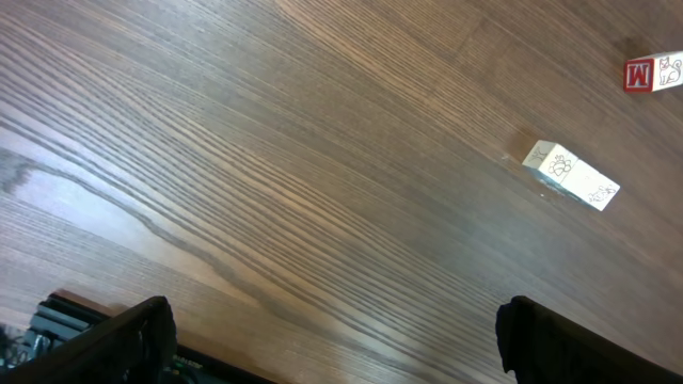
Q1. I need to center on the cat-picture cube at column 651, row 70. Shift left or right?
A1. Right, that's it.

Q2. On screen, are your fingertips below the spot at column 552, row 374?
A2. No.

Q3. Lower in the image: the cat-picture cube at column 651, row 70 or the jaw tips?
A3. The jaw tips are lower in the image.

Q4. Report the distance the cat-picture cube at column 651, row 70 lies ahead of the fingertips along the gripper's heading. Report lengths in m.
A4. Approximately 0.266 metres.

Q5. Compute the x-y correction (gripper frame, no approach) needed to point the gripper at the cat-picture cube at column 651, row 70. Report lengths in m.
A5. It's 0.288 metres right and 0.034 metres up in the gripper's frame.

